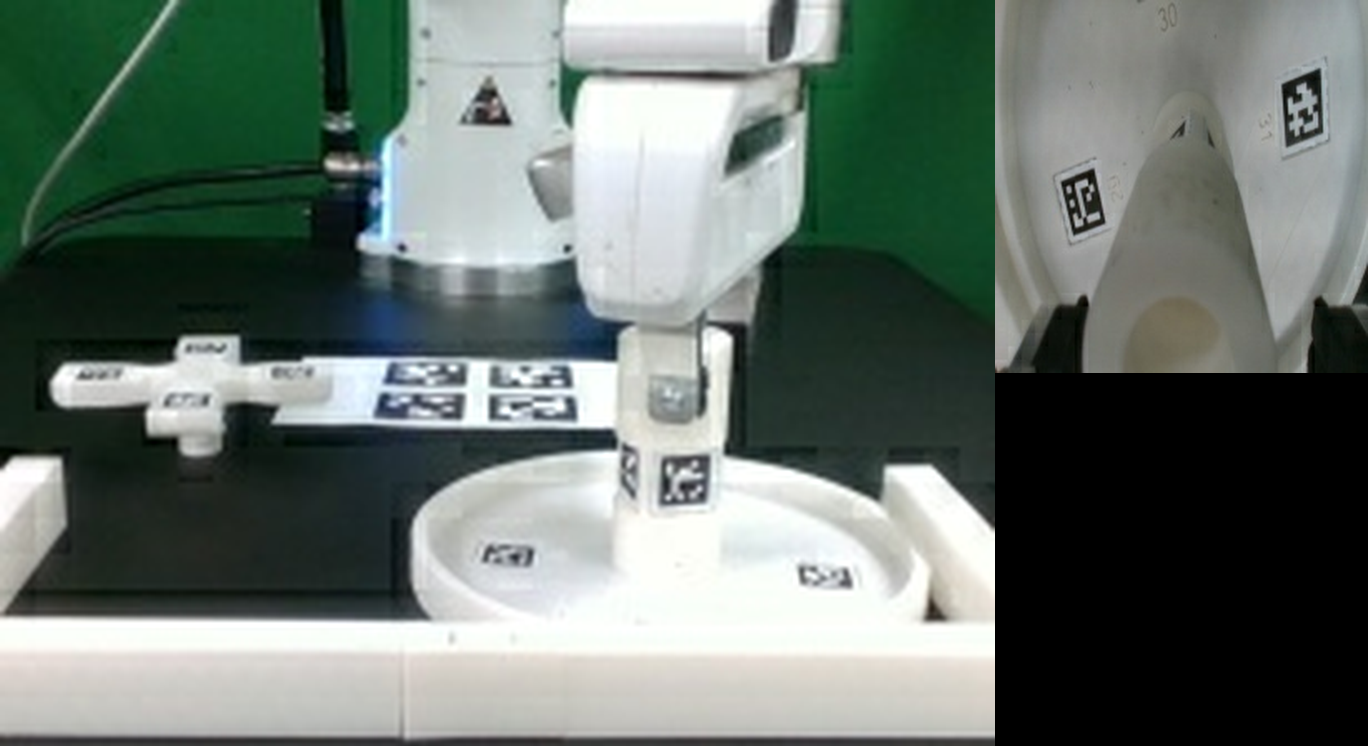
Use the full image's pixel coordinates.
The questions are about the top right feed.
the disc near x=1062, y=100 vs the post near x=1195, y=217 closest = post
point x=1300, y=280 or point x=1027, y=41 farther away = point x=1300, y=280
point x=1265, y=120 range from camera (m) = 0.14
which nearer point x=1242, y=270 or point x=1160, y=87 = point x=1242, y=270
